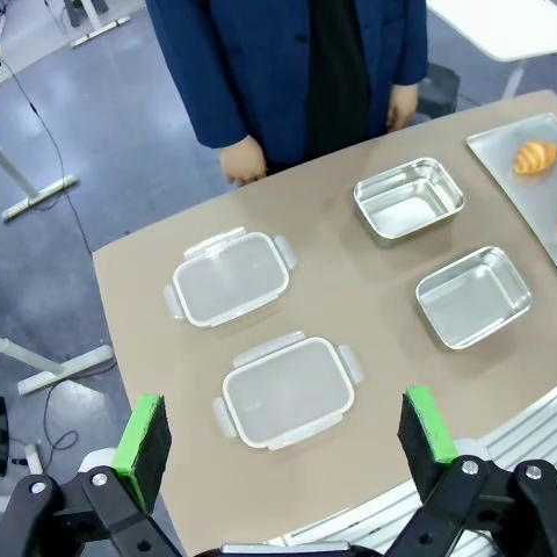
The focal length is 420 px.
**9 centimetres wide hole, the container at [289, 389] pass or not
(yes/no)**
No.

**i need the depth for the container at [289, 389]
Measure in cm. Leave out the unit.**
64.5

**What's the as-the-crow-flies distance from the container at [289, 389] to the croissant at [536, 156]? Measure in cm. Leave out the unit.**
68.3

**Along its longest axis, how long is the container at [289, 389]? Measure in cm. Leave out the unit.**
23.8

